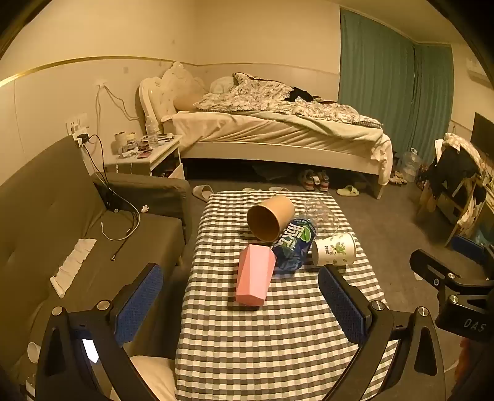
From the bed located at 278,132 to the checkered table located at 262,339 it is 133.4 centimetres.
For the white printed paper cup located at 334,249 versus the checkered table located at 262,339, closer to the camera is the checkered table.
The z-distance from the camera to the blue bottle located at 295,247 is 32.8 centimetres.
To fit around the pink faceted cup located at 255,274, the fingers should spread 5.7 centimetres.
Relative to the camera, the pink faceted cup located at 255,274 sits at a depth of 29.8 centimetres.
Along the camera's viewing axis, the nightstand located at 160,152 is 103.3 centimetres out.
